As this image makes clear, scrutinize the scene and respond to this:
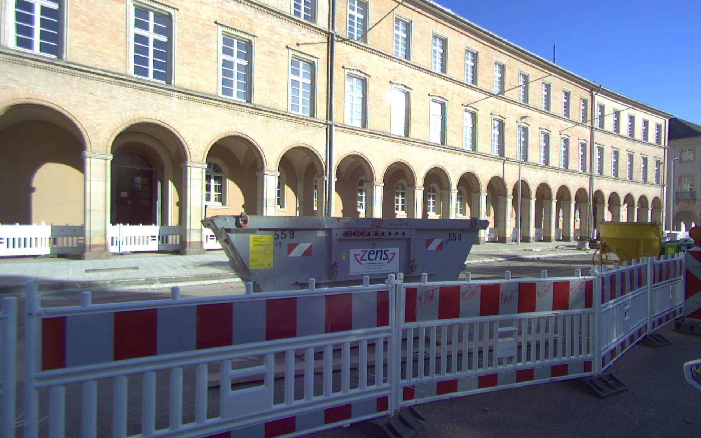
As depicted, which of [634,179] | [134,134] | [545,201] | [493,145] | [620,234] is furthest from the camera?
[634,179]

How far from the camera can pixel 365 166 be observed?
19.2m

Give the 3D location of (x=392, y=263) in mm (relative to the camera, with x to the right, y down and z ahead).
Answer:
(498, 514, 4558)

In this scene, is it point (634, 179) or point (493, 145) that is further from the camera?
point (634, 179)

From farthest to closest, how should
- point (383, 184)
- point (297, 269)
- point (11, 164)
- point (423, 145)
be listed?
point (383, 184) → point (423, 145) → point (11, 164) → point (297, 269)

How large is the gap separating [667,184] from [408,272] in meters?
62.8

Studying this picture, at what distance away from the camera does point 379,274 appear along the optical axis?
14.6ft

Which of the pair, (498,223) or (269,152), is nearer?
(269,152)

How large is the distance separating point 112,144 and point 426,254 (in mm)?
15257

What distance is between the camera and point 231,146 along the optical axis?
17572 mm

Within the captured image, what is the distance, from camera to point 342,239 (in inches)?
167

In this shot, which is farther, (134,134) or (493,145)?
(493,145)

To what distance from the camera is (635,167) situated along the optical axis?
38028 mm

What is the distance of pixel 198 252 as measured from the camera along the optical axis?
545 inches

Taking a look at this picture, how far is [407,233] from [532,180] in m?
27.2

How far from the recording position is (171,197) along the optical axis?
1615 cm

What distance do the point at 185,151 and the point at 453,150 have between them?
52.0ft

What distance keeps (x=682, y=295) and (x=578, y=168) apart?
103 feet

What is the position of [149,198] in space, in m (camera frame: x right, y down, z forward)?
(-9.99, -1.10, 17.62)

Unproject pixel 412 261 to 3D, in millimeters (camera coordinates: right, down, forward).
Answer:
(770, 504, 4697)

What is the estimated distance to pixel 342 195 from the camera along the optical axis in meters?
21.8

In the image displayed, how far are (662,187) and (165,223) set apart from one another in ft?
205

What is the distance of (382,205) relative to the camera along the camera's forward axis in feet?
77.6
